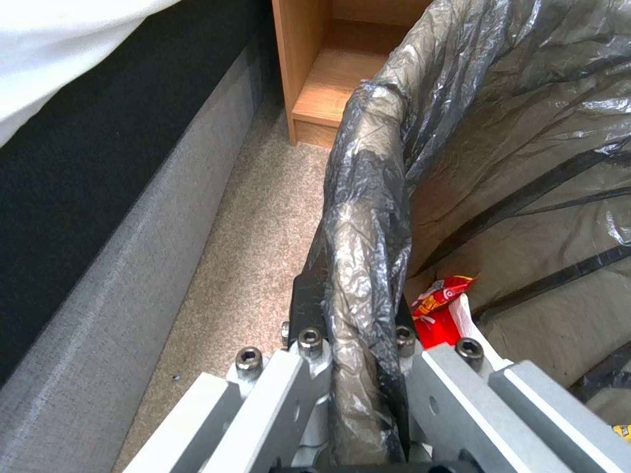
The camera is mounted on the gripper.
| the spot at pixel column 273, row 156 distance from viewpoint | 28.1 inches. |
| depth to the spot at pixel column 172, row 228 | 19.0 inches. |
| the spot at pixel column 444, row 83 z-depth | 6.5 inches. |
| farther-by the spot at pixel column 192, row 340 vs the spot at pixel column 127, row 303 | 4.2 inches. |
